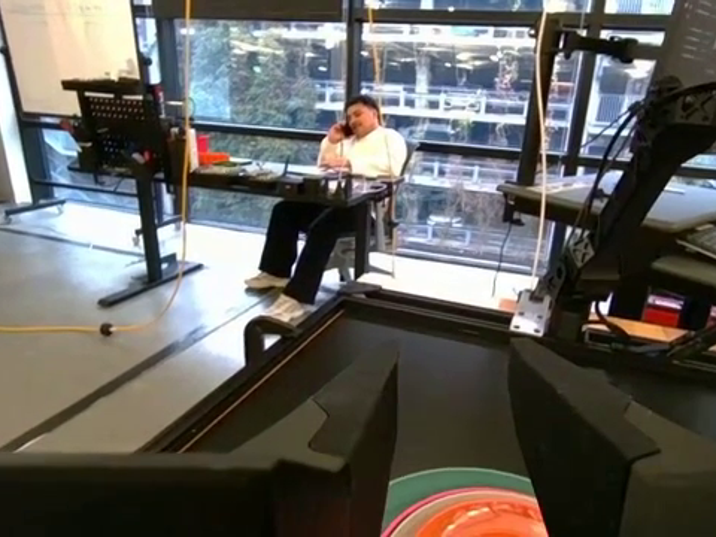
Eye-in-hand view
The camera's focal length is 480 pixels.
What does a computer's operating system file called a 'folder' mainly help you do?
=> Organize files
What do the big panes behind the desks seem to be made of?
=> They seem to be made of glass.
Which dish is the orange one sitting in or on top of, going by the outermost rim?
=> The orange dish is nested inside a green one.
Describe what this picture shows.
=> A gripper's dark jaws are above a black surface with some colorful round dishes, while a person sits at a desk by large windows in the background, holding a phone to their ear.
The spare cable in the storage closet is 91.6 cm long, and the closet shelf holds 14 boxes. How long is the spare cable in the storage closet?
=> The spare cable is 91.6 cm long.
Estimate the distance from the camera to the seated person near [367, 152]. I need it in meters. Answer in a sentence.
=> It's roughly 2.62 meters from the lens.
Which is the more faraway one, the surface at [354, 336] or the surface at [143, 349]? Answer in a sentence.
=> The surface at [143, 349] is further away.
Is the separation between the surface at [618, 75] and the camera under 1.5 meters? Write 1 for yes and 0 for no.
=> 0
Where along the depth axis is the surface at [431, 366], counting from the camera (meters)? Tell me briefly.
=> Roughly 0.65 meters.
